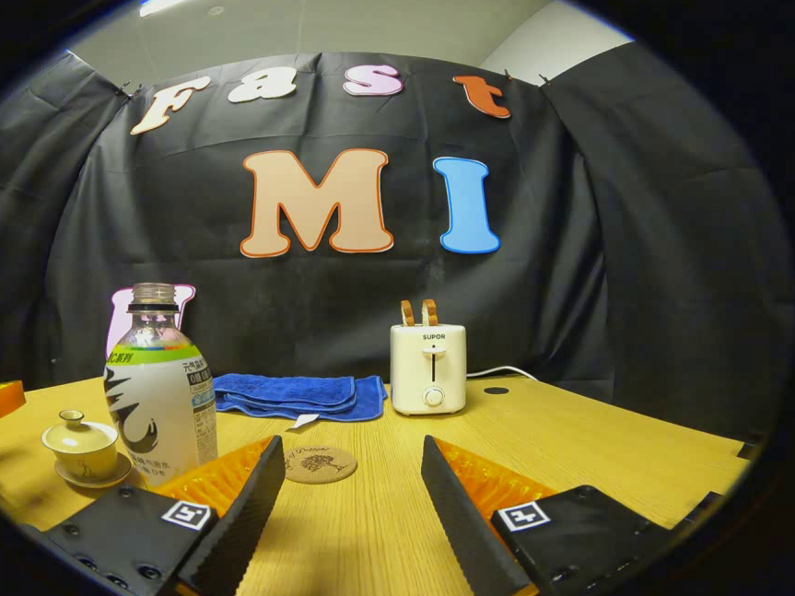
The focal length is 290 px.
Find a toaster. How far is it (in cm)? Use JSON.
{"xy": [427, 367], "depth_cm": 52.0}
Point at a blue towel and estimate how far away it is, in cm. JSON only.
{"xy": [293, 394], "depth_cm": 56.9}
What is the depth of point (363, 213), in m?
0.74
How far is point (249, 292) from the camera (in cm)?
75.8
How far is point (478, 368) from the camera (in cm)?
80.7
